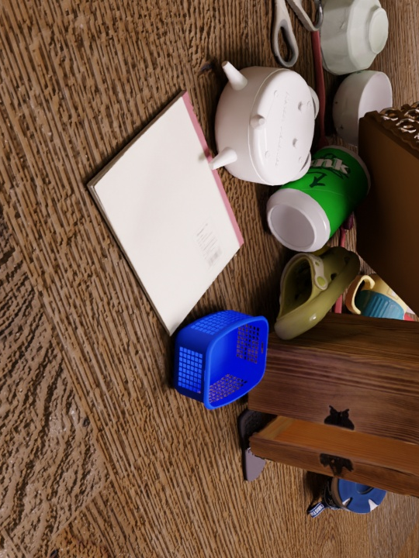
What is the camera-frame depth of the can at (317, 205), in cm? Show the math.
Edges: (360, 156), (276, 240)
Real size across the view ~ 14.9 cm
Size in pixels = sqrt((360 - 276)**2 + (240 - 156)**2) = 119 px
Focal length ~ 710 px
Depth = focal length * real size / size in pixels = 710 * 14.9 / 119 = 88.9 cm
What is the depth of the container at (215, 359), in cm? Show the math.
Edges: (220, 311), (220, 407)
Real size across the view ~ 11.0 cm
Size in pixels = 407 - 311 = 96 px
Depth = focal length * real size / size in pixels = 710 * 11.0 / 96 = 81.4 cm
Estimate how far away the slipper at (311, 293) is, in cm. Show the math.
Edges: (344, 247), (276, 335)
Real size across the view ~ 14.8 cm
Size in pixels = sqrt((344 - 276)**2 + (335 - 247)**2) = 111 px
Depth = focal length * real size / size in pixels = 710 * 14.8 / 111 = 94.7 cm
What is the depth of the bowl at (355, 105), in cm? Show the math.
Edges: (355, 72), (355, 146)
Real size across the view ~ 10.1 cm
Size in pixels = 146 - 72 = 74 px
Depth = focal length * real size / size in pixels = 710 * 10.1 / 74 = 96.9 cm
